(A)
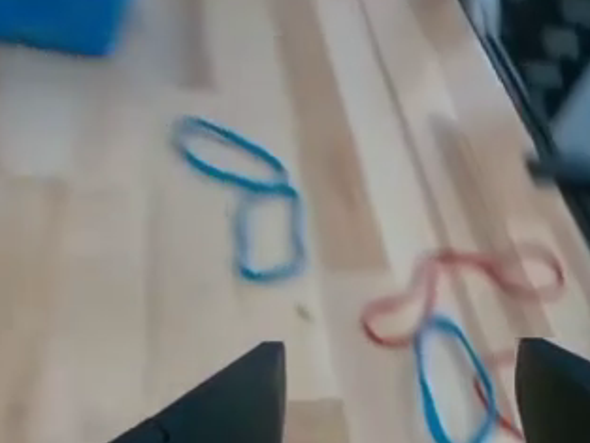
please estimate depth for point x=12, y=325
0.292 m
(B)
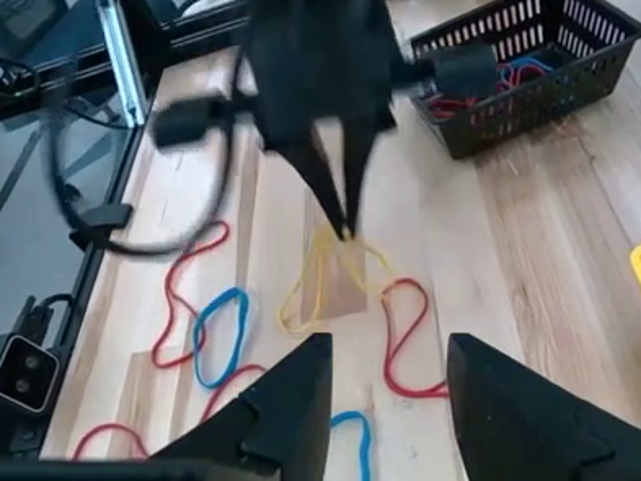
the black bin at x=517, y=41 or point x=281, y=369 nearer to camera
Point x=281, y=369
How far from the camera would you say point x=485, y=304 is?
0.318 m
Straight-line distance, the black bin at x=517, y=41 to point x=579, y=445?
0.446 m
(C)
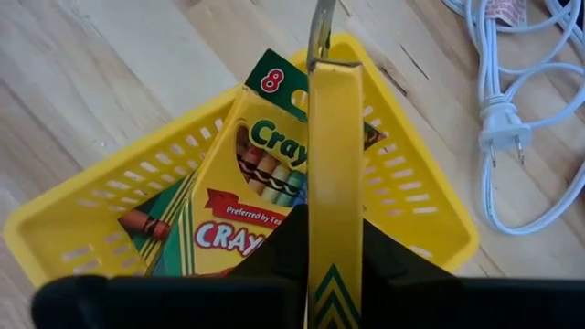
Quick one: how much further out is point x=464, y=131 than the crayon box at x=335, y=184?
0.141 m
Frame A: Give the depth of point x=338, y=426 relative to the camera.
0.280 m
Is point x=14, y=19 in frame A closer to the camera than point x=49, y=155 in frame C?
No
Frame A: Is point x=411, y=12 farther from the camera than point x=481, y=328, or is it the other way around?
Point x=411, y=12
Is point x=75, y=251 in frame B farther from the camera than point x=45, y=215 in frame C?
Yes
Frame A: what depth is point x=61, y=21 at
0.404 m
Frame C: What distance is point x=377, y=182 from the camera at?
0.168 m
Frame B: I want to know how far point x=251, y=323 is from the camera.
0.367 m
